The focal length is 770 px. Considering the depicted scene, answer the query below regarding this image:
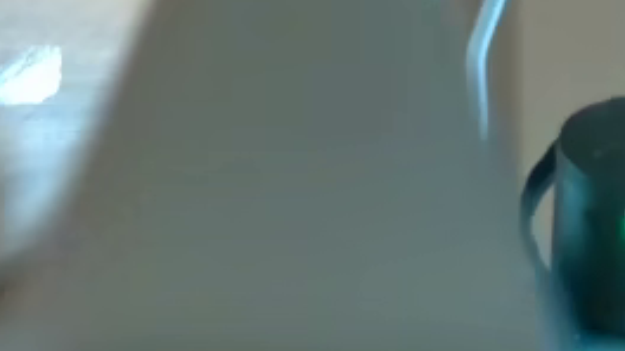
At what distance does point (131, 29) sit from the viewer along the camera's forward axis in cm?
34.1

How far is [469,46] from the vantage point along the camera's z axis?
0.765 m

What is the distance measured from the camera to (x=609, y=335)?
26.6cm

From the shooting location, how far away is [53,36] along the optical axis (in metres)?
0.301

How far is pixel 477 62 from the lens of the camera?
2.583 ft

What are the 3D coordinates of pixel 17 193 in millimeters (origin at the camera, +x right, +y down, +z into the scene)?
(-111, 6, 290)

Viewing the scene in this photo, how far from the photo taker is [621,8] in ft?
2.971

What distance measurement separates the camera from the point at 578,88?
93.6 centimetres

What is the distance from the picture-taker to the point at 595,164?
9.48 inches

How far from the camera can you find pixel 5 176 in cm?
28.5
